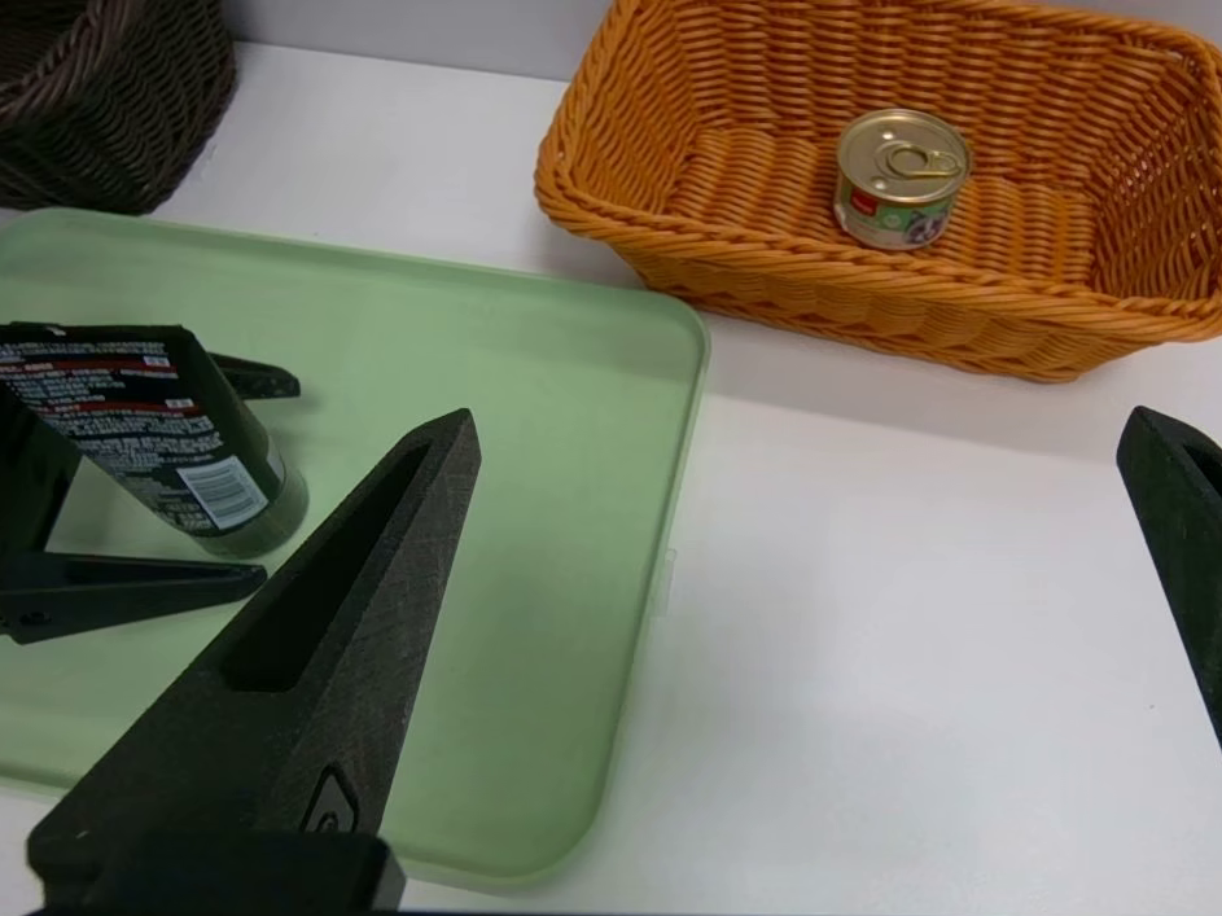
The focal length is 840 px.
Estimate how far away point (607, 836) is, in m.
0.30
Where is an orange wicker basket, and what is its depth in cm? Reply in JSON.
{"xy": [1087, 267], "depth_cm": 42.8}
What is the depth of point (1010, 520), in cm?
37.2
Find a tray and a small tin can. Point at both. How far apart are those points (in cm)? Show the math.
Tray: at (414, 338), depth ≈ 41.3 cm
Small tin can: at (903, 153), depth ≈ 42.0 cm
Gap across the image ≈ 26.0 cm
Depth gap = 42.0 - 41.3 = 0.7 cm
Straight-line distance = sqrt(gap across the image^2 + depth gap^2) = sqrt(26.0^2 + 0.7^2) = 26.0 cm
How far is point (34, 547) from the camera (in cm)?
30.3
